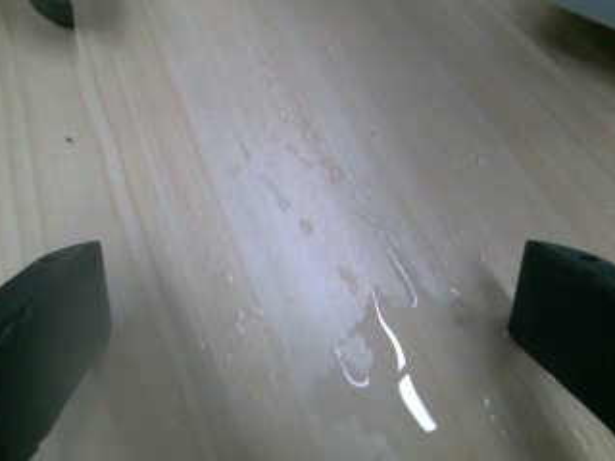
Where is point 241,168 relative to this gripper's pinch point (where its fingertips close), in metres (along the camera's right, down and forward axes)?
(-0.017, -0.024, 0.002)

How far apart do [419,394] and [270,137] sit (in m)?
0.077

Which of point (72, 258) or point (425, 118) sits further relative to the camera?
point (425, 118)

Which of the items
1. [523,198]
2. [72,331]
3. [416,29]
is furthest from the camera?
[416,29]

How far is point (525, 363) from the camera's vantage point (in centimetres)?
9.7

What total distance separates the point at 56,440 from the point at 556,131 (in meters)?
0.151

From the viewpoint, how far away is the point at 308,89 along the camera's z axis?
12.9cm

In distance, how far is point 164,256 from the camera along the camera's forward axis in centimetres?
10.1

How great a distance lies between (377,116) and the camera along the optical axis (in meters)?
0.126

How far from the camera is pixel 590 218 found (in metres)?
0.115

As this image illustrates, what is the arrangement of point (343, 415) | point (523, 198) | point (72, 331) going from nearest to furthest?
point (72, 331), point (343, 415), point (523, 198)

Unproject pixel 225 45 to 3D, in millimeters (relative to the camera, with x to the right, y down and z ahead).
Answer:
(-27, -61, 135)

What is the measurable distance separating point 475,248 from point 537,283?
28 mm

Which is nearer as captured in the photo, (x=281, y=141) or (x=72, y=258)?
(x=72, y=258)

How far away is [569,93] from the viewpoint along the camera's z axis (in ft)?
0.443

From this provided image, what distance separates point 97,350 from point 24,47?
10.9 cm

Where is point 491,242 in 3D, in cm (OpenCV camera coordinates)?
(4.6, 0.3, 11.0)

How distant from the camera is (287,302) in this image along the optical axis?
9.9 centimetres

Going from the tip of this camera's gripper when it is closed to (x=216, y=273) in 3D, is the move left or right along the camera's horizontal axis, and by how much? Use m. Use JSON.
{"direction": "left", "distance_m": 0.021}

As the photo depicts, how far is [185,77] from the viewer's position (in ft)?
0.420

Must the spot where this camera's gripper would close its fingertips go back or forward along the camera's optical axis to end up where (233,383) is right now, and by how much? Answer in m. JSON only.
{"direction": "back", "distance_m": 0.023}

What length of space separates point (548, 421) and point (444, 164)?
0.217 ft

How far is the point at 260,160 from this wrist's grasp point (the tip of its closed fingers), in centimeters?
2.9

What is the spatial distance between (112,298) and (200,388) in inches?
1.18

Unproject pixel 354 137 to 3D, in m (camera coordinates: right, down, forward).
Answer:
(0.013, -0.027, 0.122)

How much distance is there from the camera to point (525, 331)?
0.283 feet

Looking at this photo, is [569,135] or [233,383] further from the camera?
[569,135]
